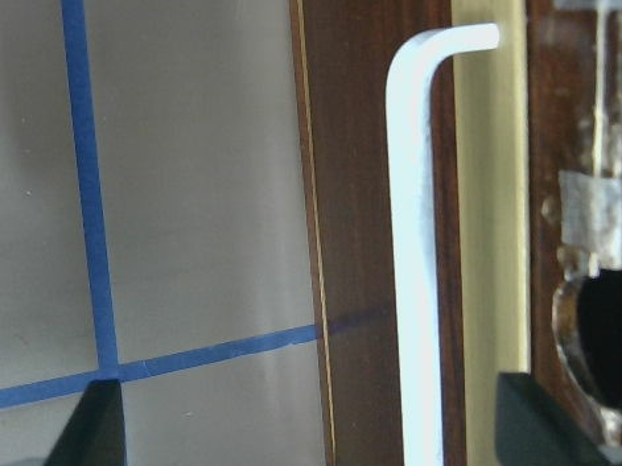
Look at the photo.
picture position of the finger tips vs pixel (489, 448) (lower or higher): higher
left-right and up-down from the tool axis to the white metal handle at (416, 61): right 0.032 metres, up 0.086 metres
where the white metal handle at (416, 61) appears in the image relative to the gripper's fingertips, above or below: above
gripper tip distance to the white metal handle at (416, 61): 0.094 metres
